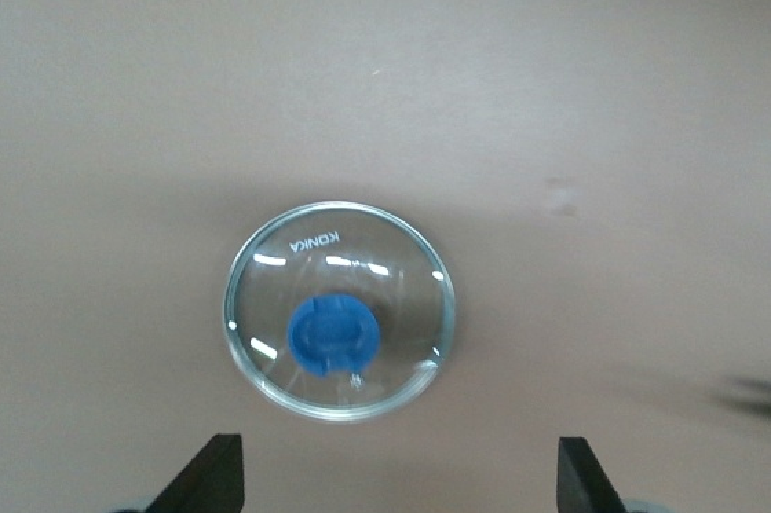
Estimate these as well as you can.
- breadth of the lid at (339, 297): 0.178 m
